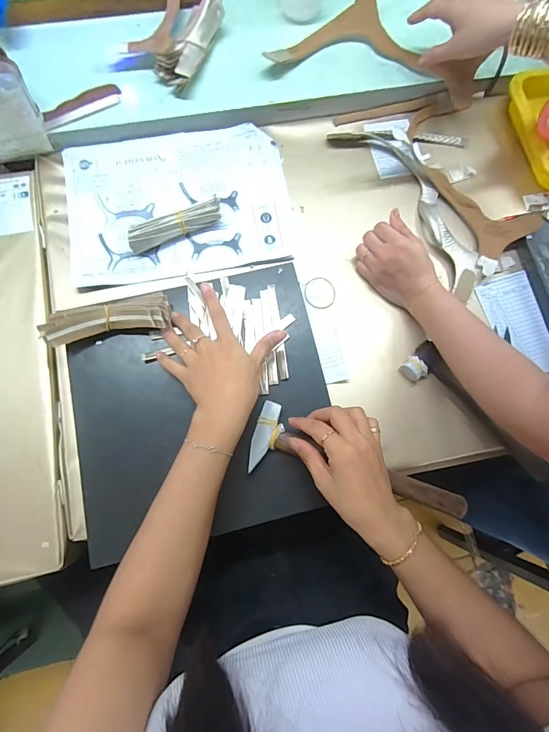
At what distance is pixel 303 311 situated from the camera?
469 millimetres

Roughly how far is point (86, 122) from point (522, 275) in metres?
0.648

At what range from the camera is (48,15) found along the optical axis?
1.696 feet

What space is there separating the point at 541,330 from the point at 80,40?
0.765 meters

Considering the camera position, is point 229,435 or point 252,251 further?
point 252,251

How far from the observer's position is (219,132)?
527 millimetres

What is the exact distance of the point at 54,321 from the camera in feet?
1.345

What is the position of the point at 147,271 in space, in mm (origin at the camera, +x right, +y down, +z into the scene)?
(-171, -127, 489)

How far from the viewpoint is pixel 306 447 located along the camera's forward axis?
386 millimetres

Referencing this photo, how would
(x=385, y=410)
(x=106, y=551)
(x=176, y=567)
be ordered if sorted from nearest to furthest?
(x=176, y=567), (x=106, y=551), (x=385, y=410)

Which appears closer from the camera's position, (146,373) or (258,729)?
(258,729)

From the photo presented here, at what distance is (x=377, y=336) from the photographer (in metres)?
0.482

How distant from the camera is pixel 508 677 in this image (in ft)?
1.038

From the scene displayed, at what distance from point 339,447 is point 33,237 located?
486 mm

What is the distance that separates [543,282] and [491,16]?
1.049 feet

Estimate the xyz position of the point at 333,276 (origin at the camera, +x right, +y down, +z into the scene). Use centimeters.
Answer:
(8.1, -12.3, 49.9)

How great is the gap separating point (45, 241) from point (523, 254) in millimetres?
661

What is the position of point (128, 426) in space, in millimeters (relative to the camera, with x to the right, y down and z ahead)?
(-175, 72, 435)

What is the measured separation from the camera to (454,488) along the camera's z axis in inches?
24.33

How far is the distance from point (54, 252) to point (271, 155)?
332 mm

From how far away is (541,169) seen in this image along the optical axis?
1.714 ft

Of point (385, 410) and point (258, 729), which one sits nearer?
point (258, 729)

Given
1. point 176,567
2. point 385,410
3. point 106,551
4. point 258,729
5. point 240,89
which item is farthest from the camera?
point 240,89
